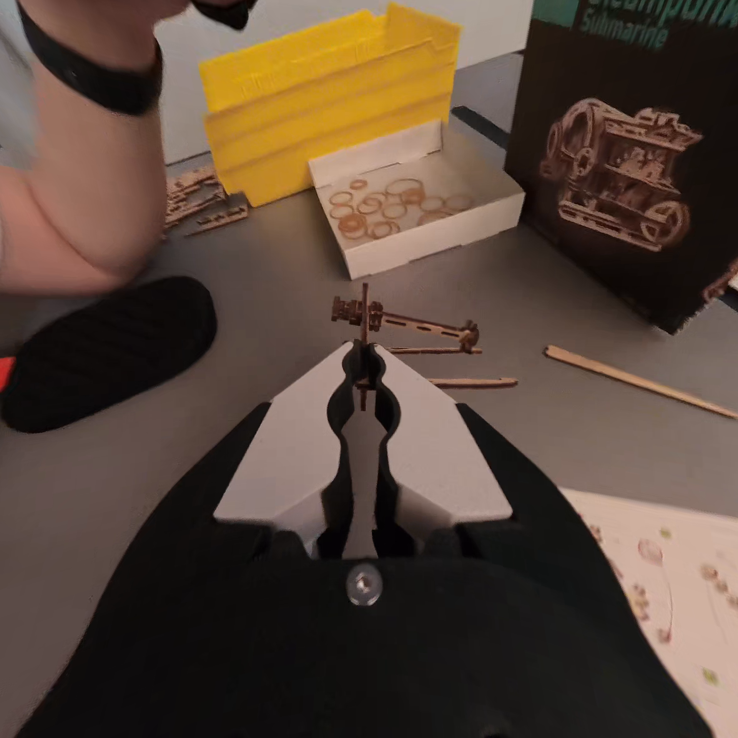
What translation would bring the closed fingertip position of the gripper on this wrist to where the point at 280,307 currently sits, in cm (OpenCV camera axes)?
(-8.2, -4.4, 13.8)

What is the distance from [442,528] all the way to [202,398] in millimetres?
238

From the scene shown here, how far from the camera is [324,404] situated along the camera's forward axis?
0.311 ft

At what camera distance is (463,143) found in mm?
343

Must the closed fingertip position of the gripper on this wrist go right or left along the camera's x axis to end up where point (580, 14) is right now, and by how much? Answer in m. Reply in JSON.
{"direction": "right", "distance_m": 0.126}

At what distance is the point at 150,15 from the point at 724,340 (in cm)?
39.8

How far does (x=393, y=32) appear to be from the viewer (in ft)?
1.431

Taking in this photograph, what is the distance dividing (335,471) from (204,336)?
9.69 inches

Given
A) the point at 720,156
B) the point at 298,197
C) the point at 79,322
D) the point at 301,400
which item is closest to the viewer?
the point at 301,400

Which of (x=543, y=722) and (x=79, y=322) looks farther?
(x=79, y=322)

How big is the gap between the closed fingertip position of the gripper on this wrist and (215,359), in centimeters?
17.5

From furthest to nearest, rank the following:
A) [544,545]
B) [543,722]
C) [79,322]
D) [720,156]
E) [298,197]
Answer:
[298,197]
[79,322]
[720,156]
[544,545]
[543,722]

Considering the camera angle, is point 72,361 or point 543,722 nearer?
point 543,722

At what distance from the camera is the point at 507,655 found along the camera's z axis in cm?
4.3

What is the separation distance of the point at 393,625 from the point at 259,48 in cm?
61.9

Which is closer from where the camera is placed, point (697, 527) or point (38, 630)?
point (697, 527)

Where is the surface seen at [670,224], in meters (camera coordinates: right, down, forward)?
(0.178, -0.085, 0.182)

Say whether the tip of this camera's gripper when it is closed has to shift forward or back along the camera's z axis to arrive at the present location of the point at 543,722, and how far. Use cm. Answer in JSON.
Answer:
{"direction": "back", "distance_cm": 11.5}

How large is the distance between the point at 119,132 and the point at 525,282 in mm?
320

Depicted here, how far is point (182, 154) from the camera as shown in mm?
2189

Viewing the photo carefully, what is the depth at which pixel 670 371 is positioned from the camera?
202 mm

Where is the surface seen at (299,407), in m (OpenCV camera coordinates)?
(-0.021, 0.012, 0.093)

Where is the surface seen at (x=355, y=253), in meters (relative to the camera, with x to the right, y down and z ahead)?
(-0.012, -0.100, 0.269)

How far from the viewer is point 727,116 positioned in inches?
5.64

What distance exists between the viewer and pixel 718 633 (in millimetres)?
133

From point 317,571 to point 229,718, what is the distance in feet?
0.061

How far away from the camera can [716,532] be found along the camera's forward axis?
0.154 meters
